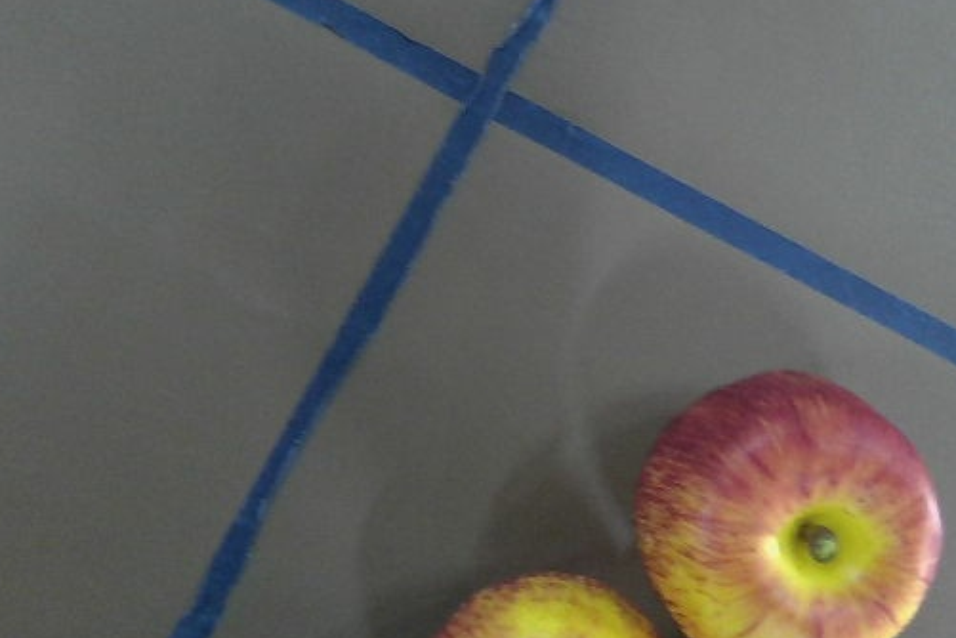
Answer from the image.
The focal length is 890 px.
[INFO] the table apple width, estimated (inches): 2.7
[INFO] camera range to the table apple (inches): 7.9
